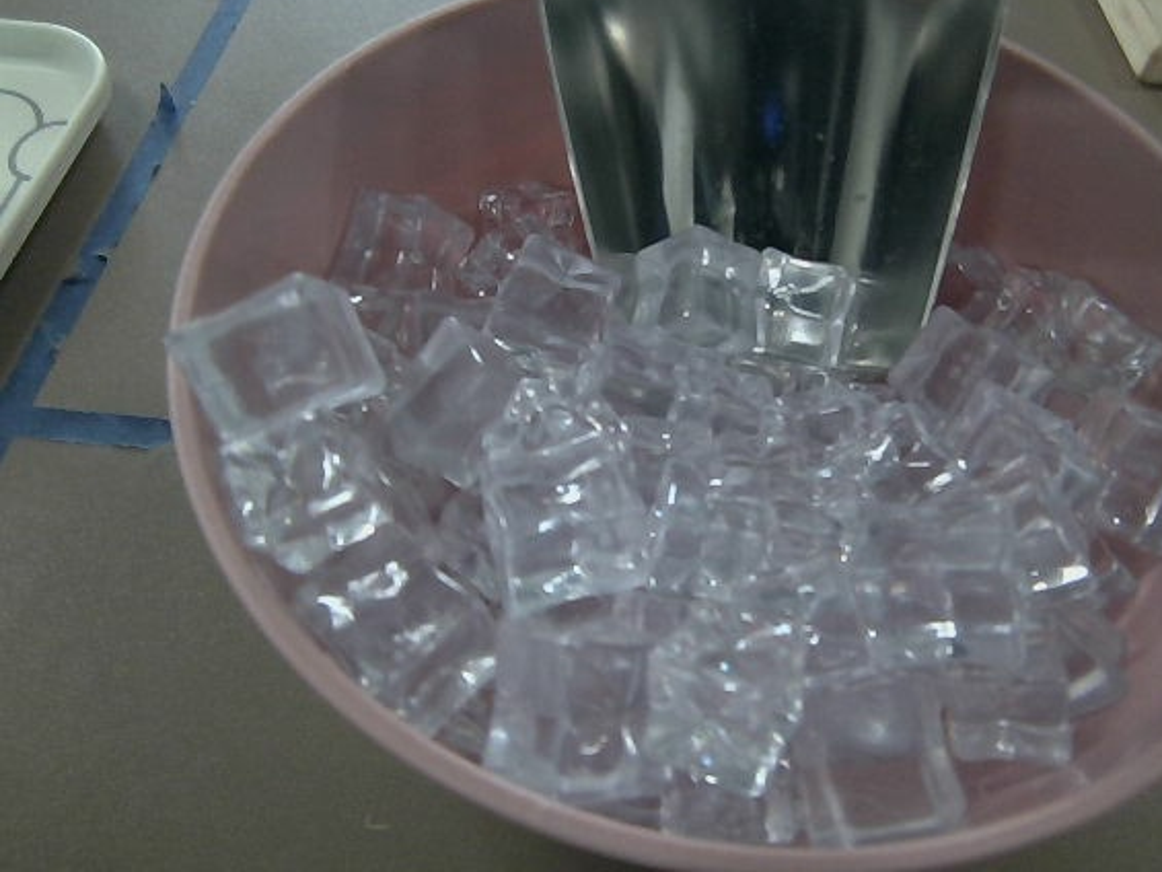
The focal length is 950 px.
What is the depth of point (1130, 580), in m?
0.190
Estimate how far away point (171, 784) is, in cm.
20.6
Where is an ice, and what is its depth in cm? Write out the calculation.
Location: (280, 356)
Opposite edges: (246, 298), (302, 415)
Apparent size = √((302 - 246)² + (415 - 298)²) = 130 px
True size ≈ 2.4 cm
Depth = focal length × true size / apparent size = 950 × 2.4 / 130 = 17.5 cm
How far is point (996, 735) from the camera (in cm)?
16.5
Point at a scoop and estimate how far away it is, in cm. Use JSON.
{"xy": [737, 91], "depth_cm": 20.9}
